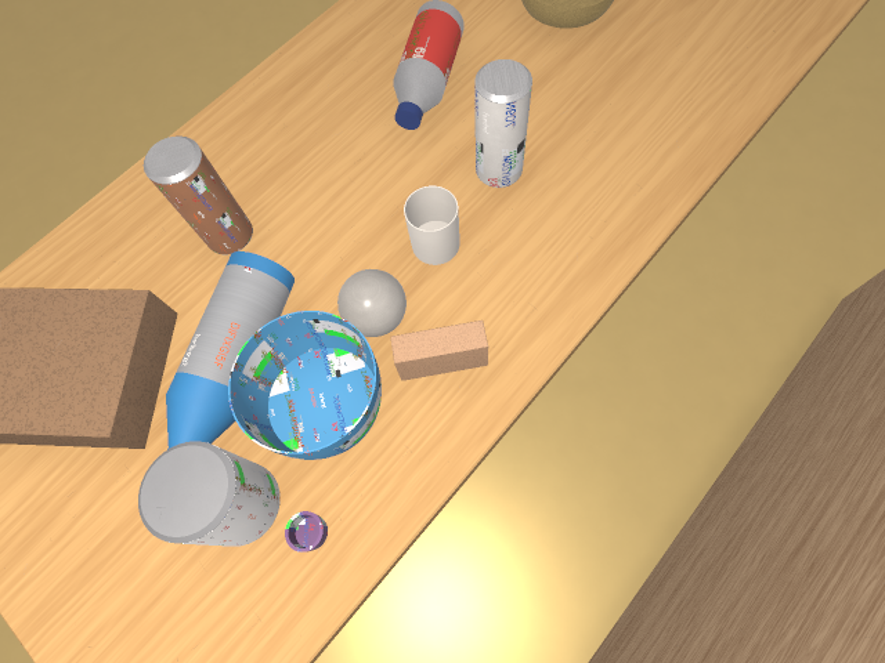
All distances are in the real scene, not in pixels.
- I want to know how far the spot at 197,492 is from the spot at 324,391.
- 16 cm
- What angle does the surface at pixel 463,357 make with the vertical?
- 1°
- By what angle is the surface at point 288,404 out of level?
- 0°
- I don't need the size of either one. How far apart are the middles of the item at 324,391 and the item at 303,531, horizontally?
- 12 cm
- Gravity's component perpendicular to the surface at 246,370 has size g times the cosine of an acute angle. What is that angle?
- 87°
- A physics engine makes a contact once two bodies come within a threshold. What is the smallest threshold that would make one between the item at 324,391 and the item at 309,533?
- 4 cm
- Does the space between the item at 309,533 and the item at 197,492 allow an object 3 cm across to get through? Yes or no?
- no
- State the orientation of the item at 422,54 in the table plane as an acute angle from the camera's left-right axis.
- 76°
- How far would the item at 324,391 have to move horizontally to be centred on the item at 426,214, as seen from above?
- 20 cm
